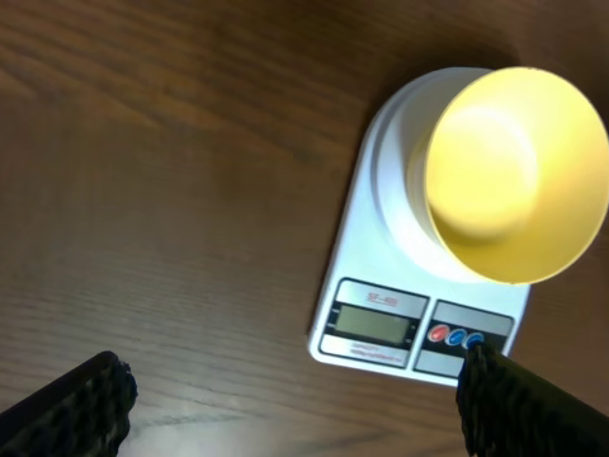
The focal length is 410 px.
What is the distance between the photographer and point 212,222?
0.890ft

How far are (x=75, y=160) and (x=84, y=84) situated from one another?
4.7 cm

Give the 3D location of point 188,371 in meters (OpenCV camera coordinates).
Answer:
(-0.078, 0.096, 0.274)

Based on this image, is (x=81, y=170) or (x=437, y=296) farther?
(x=437, y=296)

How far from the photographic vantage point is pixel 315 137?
284 millimetres

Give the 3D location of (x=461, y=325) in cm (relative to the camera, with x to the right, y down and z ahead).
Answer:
(11.3, 7.0, 29.9)

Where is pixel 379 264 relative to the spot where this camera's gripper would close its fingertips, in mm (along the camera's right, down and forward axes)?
(54, -10, 182)

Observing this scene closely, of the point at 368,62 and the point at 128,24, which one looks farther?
the point at 368,62

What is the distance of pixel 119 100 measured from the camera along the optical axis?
253mm

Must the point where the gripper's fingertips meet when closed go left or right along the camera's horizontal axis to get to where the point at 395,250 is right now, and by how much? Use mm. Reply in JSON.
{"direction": "right", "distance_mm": 64}

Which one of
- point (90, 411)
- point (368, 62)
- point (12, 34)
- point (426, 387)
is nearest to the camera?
point (90, 411)

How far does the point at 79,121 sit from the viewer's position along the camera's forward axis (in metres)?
0.248

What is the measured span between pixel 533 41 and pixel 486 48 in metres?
0.042

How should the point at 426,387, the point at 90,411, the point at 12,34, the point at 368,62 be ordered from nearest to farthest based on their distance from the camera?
the point at 90,411, the point at 12,34, the point at 368,62, the point at 426,387

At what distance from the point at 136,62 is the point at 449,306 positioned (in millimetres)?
264

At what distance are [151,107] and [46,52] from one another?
67 millimetres

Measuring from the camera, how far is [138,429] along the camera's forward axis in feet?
0.881

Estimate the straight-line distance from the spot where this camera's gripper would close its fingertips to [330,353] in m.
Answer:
0.194

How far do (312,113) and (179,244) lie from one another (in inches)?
4.94

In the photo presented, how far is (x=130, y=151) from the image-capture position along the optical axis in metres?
0.256

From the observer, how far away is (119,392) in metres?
0.093

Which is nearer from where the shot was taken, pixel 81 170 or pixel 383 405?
pixel 81 170

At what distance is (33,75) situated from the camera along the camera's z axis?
0.240m

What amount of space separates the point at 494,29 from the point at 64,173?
318 mm

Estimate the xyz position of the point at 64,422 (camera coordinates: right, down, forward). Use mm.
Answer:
(-42, 33, 70)

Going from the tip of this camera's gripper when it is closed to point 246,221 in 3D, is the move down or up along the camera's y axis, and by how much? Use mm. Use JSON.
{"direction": "up", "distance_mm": 38}

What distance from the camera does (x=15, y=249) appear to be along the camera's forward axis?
24.4 centimetres
